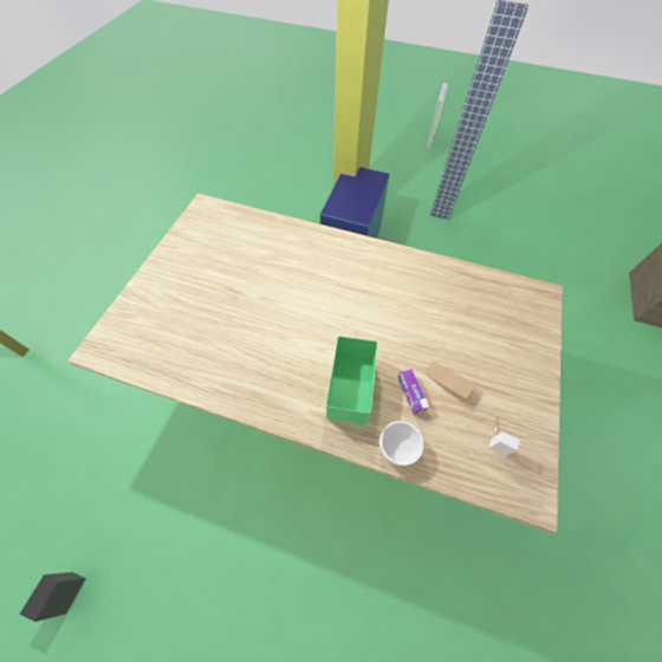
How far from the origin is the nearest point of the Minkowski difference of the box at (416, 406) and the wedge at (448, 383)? 4.6 cm
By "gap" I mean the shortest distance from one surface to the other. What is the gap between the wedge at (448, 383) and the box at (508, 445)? 13.6 cm
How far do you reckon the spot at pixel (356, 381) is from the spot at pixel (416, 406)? 21.0 cm
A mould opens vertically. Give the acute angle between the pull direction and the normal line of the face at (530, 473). 0°
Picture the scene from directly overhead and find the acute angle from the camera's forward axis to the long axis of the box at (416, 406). 18°
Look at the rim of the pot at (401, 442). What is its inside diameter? 11.7 cm
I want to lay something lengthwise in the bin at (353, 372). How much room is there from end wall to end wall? 23.5 cm
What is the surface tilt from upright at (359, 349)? 0°
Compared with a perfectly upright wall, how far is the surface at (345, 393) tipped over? 90°
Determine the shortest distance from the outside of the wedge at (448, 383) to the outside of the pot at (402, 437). 19.4 cm
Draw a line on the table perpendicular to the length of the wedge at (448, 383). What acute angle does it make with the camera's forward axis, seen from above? 42°
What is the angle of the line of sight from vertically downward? 30°
